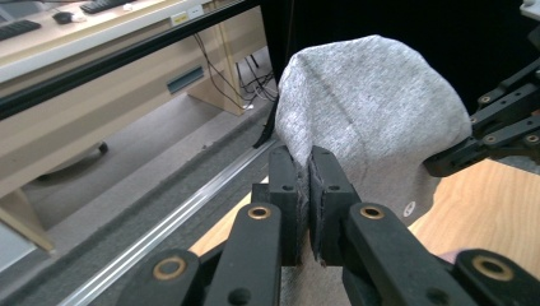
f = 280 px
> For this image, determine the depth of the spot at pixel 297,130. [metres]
0.099 m
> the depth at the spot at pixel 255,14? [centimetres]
155.6 cm
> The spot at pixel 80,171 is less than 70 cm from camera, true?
no
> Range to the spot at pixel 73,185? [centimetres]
145.7 cm
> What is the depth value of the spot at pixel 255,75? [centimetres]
207.6 cm
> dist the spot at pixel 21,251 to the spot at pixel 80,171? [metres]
0.538 m
